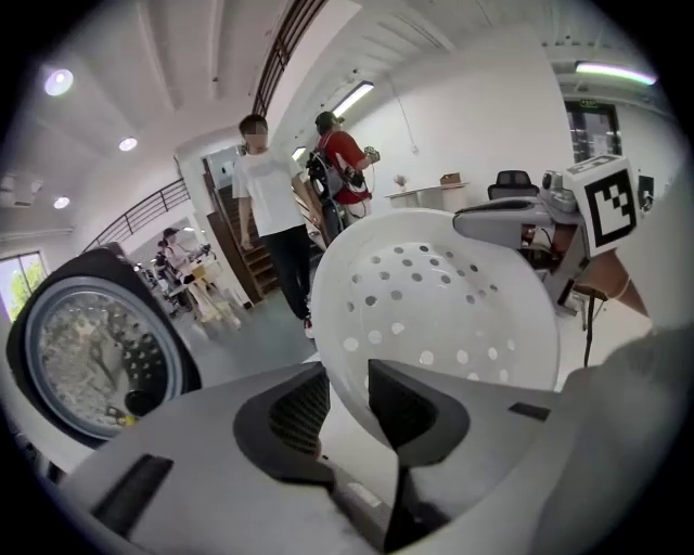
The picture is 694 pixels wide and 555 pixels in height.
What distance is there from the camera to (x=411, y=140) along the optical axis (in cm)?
185.1

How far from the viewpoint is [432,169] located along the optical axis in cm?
187.1

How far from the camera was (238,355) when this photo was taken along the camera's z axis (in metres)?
1.36

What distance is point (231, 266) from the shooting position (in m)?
1.80

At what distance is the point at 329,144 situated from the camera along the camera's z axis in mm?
1099

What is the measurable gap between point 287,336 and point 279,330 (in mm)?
168

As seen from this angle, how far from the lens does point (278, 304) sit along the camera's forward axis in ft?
6.43

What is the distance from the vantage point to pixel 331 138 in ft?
3.54

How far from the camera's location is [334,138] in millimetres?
1070

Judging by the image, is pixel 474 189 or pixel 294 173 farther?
pixel 474 189

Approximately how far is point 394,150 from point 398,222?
113.33 inches

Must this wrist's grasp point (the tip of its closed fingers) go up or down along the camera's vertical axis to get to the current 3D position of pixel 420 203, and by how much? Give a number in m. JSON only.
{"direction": "up", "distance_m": 1.123}

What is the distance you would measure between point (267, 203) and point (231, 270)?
1.27m

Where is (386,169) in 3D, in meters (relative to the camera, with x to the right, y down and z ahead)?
(0.647, -1.847, 2.442)

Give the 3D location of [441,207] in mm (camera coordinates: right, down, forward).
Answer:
(1179, -891, 1805)

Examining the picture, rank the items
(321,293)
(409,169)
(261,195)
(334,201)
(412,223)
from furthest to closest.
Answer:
(409,169), (334,201), (261,195), (412,223), (321,293)

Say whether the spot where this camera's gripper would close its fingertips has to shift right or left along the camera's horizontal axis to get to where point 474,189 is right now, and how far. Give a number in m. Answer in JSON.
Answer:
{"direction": "right", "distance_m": 1.534}

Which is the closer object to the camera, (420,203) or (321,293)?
(321,293)

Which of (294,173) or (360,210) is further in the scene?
(360,210)

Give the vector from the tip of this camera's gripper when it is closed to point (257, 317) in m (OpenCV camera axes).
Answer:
(-1.123, 0.428, 1.714)

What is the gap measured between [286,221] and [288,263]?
321mm

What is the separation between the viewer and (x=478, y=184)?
1.49 m

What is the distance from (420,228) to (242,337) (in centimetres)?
202.0

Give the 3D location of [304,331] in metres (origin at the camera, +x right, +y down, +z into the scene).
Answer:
(-0.416, 0.502, 1.465)

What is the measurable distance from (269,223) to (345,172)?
28.17 inches

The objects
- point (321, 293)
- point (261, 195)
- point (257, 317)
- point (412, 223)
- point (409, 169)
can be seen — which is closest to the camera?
point (321, 293)

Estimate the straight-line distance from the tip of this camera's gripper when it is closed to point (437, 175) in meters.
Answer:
2.58
